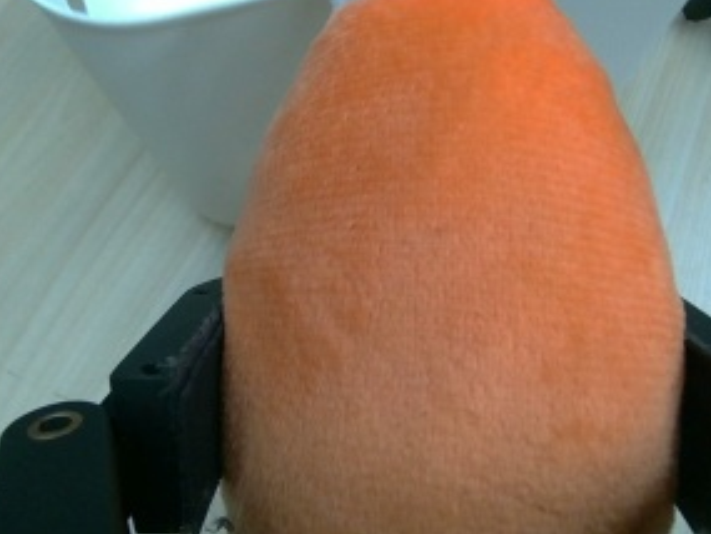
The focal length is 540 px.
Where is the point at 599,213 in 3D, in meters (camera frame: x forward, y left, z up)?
(0.070, -0.032, 0.007)

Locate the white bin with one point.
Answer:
(185, 116)

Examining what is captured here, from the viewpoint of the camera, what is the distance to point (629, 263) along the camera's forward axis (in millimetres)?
70

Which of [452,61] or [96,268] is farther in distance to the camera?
[96,268]

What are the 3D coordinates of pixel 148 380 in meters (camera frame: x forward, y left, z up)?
(0.067, 0.025, -0.014)

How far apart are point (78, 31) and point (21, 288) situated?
17.9cm

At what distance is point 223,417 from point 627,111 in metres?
0.29

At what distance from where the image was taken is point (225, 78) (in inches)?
6.18

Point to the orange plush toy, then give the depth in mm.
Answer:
(452, 278), 67 mm

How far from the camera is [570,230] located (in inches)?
2.68

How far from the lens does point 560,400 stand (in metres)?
0.06

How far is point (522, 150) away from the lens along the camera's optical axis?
0.230 ft

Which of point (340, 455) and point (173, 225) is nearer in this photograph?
point (340, 455)

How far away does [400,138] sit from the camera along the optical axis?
0.07 metres

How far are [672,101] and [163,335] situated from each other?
30.8cm

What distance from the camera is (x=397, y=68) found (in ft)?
0.25

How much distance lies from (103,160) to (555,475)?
11.39 inches

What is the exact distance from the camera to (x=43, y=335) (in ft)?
0.86

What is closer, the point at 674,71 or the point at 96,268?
the point at 96,268
